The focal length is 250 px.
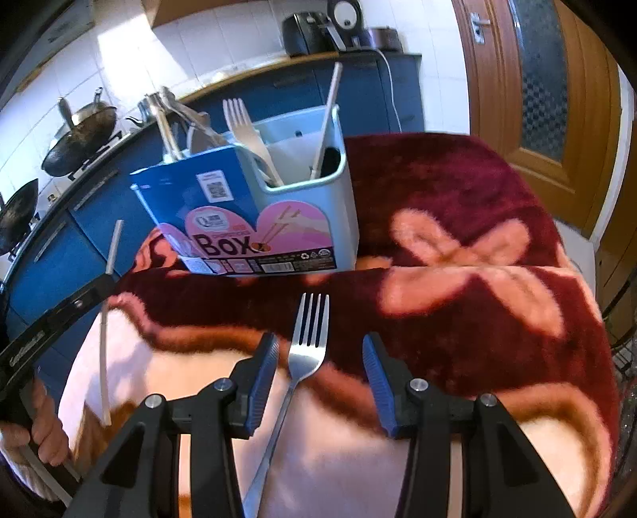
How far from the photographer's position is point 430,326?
13.7cm

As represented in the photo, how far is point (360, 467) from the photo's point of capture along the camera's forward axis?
94 millimetres

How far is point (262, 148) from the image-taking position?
168 millimetres

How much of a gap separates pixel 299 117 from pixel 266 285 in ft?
0.45

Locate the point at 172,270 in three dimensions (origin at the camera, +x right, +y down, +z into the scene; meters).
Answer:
(-0.176, -0.007, 0.256)

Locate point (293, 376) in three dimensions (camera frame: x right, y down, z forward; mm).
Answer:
(-16, 60, 139)

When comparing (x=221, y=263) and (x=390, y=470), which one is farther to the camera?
(x=221, y=263)

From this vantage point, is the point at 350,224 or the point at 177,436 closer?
the point at 177,436

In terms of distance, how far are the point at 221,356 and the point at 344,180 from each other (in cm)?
14.9

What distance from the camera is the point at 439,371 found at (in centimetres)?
11.7

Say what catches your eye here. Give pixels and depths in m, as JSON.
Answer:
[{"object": "pale plastic utensil caddy", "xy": [346, 223], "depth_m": 0.171}, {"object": "white QR-code label", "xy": [215, 189], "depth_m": 0.140}]

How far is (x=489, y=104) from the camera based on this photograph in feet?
2.47

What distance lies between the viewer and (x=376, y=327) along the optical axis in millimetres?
147

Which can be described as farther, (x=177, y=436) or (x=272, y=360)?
(x=272, y=360)

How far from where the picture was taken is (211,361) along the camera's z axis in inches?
6.25

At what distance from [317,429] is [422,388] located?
0.232ft

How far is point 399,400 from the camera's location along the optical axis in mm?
70

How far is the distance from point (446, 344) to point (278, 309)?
0.12 m
